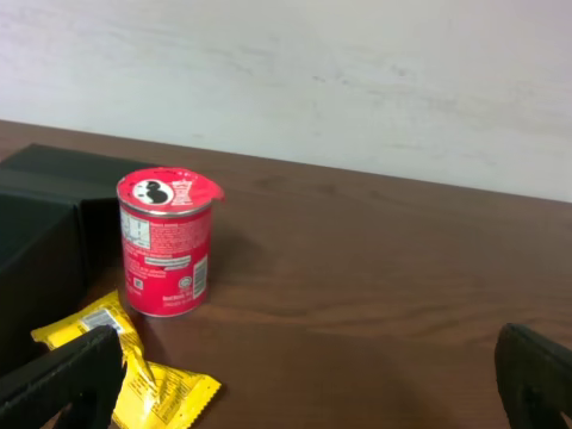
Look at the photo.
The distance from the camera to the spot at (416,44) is 535 millimetres.
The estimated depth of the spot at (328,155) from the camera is 620 millimetres.
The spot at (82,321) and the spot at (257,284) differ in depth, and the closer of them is the spot at (82,321).
